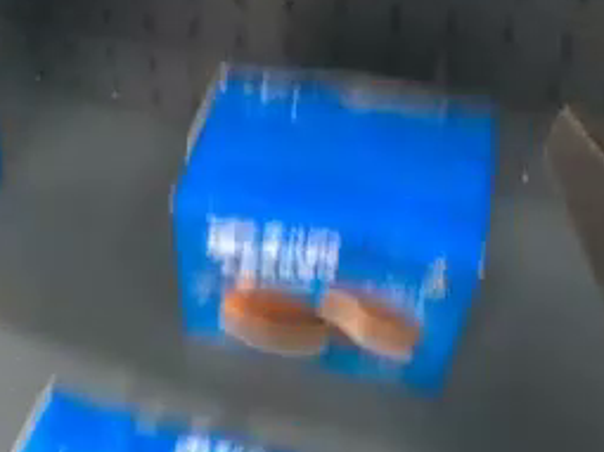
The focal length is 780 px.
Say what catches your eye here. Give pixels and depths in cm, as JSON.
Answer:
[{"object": "blue cookie box", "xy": [342, 223], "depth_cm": 27.8}]

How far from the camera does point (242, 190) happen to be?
28.3 centimetres

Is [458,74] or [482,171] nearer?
[482,171]

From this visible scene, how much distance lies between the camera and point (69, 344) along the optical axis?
1.119 ft

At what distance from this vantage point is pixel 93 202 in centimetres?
39.6

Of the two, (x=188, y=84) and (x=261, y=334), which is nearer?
(x=261, y=334)

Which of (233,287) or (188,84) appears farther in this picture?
(188,84)

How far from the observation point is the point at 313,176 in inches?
11.40

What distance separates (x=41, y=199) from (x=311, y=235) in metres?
0.182

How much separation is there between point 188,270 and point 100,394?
0.228ft

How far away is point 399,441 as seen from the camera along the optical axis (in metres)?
0.325

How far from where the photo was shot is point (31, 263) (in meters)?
0.368

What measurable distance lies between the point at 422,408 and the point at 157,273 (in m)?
0.133

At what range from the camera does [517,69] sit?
372mm

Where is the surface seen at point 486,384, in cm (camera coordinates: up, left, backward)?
(-6.6, -7.6, -34.5)

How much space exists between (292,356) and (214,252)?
0.238 ft

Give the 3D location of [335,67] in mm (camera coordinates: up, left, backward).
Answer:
(80, -16, -396)

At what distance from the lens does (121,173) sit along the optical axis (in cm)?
41.0
